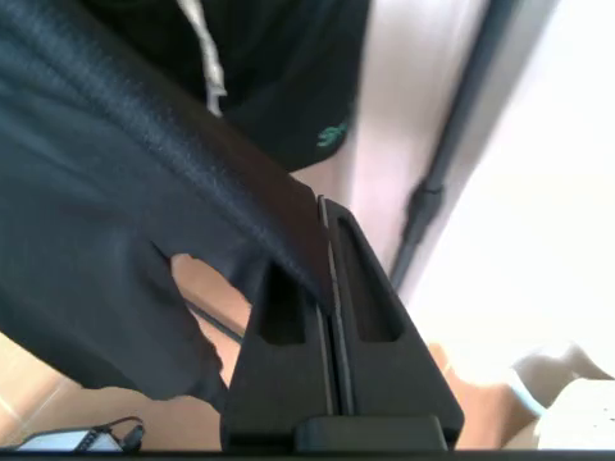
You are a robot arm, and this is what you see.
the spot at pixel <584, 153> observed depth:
20.9 inches
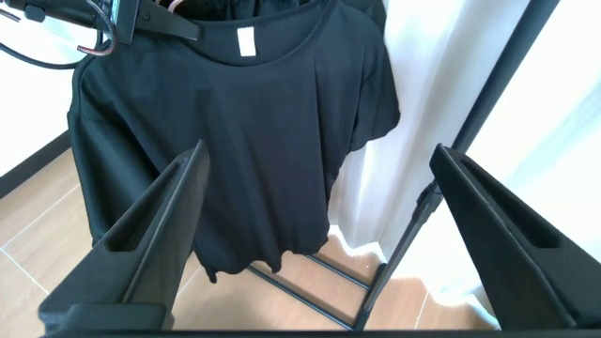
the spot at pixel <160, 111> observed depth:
18.5 inches
